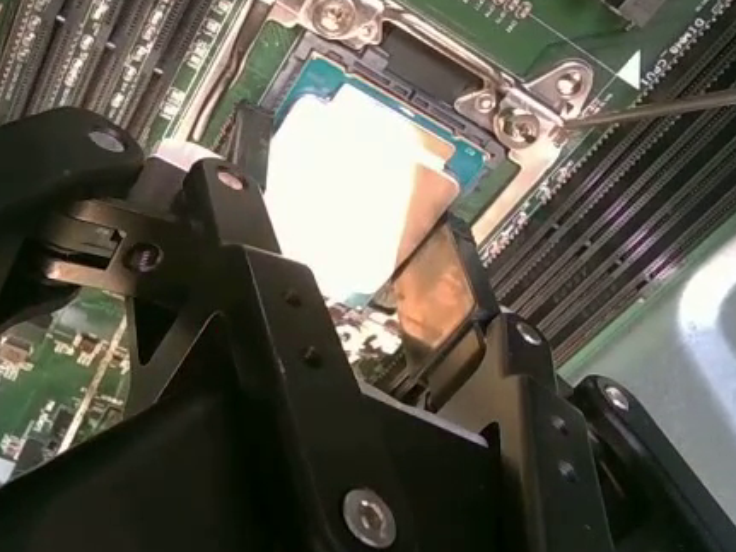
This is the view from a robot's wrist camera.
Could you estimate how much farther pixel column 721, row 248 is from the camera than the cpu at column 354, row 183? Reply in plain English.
1.1 inches farther.
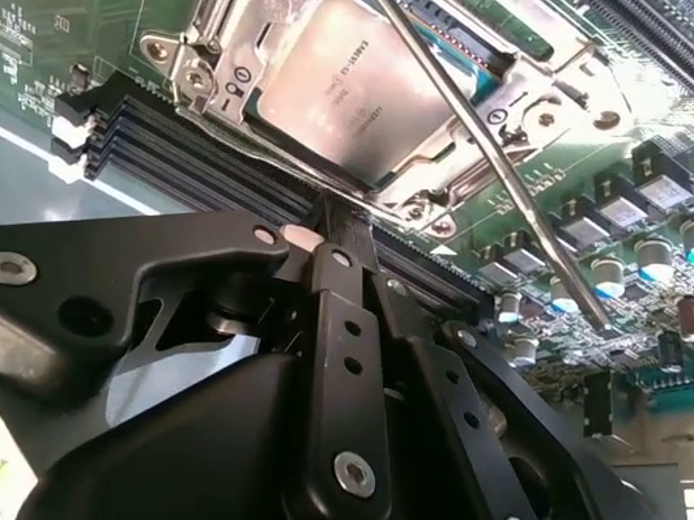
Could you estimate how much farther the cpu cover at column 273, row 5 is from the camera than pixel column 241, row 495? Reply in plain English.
1.7 inches farther.
